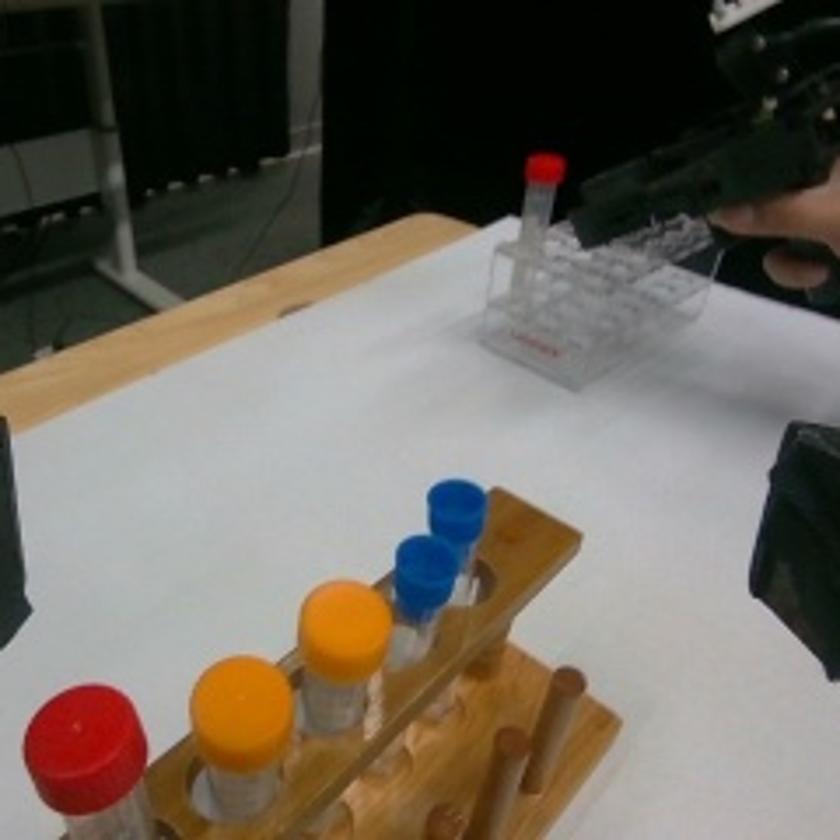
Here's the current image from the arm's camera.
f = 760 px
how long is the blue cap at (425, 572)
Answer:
2.0 cm
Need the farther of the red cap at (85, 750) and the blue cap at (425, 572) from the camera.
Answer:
the blue cap
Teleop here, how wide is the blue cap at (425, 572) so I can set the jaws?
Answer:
1.4 cm
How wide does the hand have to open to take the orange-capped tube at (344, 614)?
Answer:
1.7 cm
